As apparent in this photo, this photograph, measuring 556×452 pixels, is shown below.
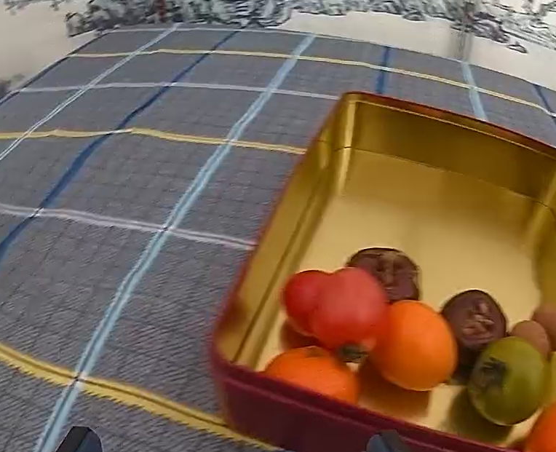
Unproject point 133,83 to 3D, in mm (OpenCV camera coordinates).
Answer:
(-151, -161, 454)

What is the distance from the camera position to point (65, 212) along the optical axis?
28.1 cm

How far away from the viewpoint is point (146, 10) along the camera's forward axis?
700 millimetres

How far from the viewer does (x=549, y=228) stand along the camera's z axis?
284 millimetres

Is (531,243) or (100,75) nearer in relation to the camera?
(531,243)

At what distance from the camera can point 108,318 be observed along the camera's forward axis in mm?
213

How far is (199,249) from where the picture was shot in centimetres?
25.2

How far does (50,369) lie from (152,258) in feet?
0.280

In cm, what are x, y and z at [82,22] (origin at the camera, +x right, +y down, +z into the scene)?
(-34.7, -40.0, 72.5)

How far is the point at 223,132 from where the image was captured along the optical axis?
0.360 metres

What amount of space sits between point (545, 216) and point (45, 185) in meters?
0.375

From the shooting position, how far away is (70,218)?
27.6 cm

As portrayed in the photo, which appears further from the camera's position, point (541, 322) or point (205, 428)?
point (541, 322)

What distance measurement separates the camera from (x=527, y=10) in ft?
1.858

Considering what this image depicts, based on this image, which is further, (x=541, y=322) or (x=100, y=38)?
(x=100, y=38)

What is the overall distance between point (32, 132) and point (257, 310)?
31.6cm

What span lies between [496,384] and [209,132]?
0.924 ft

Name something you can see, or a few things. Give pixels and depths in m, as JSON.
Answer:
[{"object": "green fruit", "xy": [511, 382], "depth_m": 0.157}, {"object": "red tomato", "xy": [343, 302], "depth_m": 0.164}]
